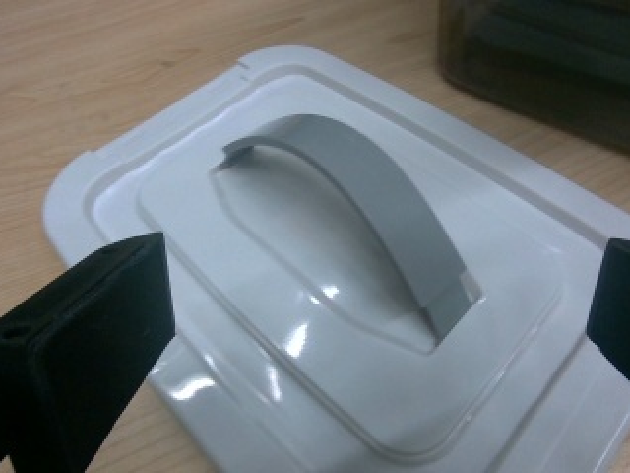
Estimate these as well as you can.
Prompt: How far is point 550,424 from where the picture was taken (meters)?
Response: About 0.133 m.

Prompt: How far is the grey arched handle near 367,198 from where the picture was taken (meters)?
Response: About 0.141 m.

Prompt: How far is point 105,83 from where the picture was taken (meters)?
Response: About 0.265 m.

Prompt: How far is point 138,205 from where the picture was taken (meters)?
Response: About 0.204 m.

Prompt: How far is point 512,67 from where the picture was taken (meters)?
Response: About 0.201 m.

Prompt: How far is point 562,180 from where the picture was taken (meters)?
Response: About 0.179 m.

